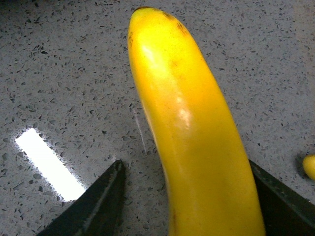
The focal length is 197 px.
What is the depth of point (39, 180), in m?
0.099
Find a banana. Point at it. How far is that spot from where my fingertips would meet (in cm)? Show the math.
Where the fingertips would meet: at (173, 164), depth ≈ 10.0 cm
Banana: at (182, 98), depth ≈ 7.6 cm
Forward = object depth − fingertip depth = 7.6 − 10.0 = -2.4 cm
Right of the fingertips ≈ 0.2 cm
Down from the fingertips ≈ -3.1 cm
Total distance = √(forward² + right² + down²) = √((-2.4)² + 0.2² + (-3.1)²) = 3.9 cm
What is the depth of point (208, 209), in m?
0.070
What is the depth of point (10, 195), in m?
0.096
